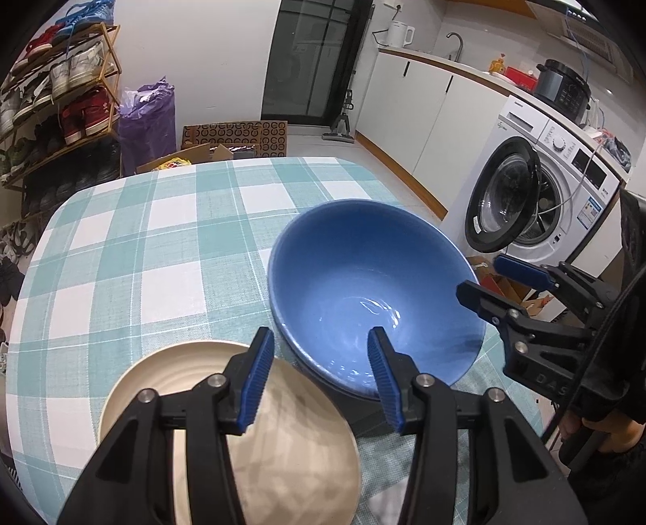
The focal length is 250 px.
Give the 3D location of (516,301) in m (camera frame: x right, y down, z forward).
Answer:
(0.842, 0.143, 0.817)

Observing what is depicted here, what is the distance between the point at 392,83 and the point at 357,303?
71.03 inches

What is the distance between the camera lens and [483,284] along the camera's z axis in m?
0.741

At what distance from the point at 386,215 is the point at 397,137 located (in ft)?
5.176

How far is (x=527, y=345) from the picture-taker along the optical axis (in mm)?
91

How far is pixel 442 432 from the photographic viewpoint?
0.052 m

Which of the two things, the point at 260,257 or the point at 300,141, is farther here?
the point at 300,141

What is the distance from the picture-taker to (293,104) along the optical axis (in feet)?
5.136

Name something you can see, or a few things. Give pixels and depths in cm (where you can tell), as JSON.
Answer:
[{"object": "table", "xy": [121, 259], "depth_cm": 24.4}, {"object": "washing machine", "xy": [537, 194]}]

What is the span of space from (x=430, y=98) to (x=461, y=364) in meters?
1.553

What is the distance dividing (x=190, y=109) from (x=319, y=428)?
1188mm

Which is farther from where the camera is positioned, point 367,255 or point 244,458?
point 367,255

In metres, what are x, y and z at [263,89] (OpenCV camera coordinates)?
(-0.263, -0.805, 0.885)

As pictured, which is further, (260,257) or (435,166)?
(435,166)

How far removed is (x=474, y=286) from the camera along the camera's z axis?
0.146 metres

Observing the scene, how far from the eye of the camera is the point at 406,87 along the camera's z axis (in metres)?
1.241

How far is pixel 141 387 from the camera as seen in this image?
0.475 ft

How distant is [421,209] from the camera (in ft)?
4.472
